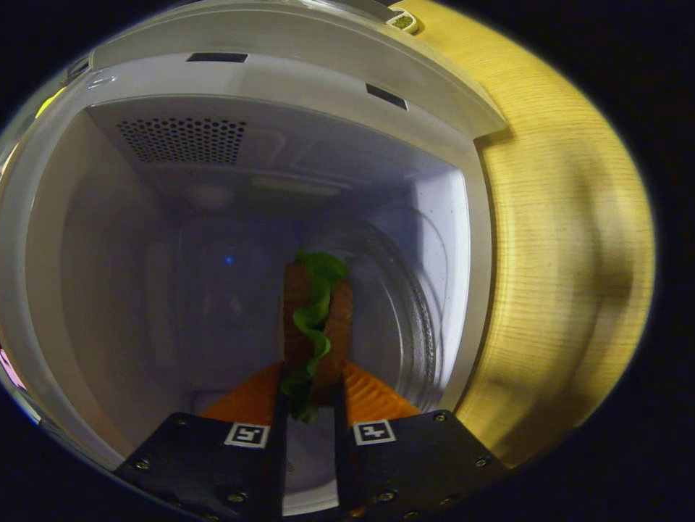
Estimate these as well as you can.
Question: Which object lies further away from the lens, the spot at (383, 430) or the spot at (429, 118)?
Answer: spot at (429, 118)

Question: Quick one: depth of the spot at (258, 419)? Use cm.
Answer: 6.1

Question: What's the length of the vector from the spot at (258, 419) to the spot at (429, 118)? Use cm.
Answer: 16.1

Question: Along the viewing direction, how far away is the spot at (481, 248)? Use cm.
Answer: 10.7

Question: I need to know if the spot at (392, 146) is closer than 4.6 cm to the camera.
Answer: No.

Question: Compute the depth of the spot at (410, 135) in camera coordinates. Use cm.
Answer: 8.3

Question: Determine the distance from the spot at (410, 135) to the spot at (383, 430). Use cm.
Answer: 12.5

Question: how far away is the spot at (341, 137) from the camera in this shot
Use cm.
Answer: 8.4

